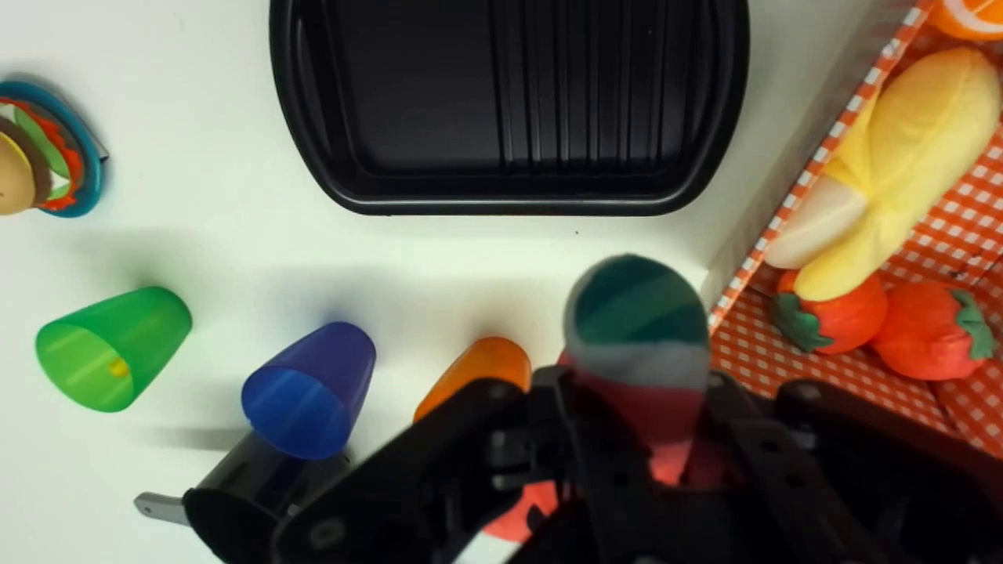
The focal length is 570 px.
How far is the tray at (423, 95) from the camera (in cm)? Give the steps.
Real size ≈ 25.6 cm
Edge pixels: (281, 108), (741, 108)
Size in pixels = 741 − 281 = 460 px
Distance from the camera = focal length × real size ÷ size in pixels = 570 × 25.6 ÷ 460 = 31.7 cm
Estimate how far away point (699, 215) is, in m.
0.35
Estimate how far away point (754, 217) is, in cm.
29.8
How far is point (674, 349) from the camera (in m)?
0.12
